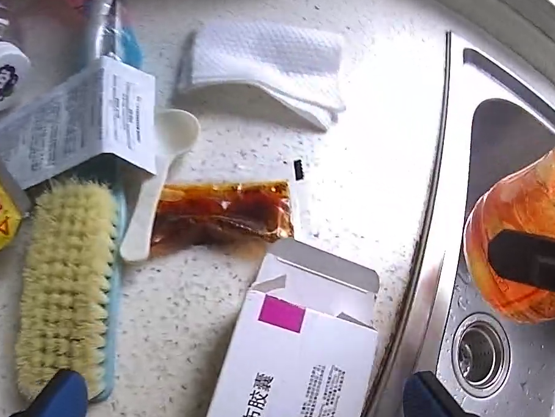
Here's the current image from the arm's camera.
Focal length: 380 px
Imagine sliding the folded white paper towel at (266, 69) to where the brown sauce packet at (224, 217) is: how far left/right, up/down and forward/back does it go, by the camera's axes? Report lengths in mm. Use signs: + is left and up and forward. +22, -90, -28
which direction does the folded white paper towel at (266, 69) need to be dragged to reach the printed foil pouch, right or left? left
The brown sauce packet remains still. In the picture, must the printed foil pouch travel down or up to get to it? down
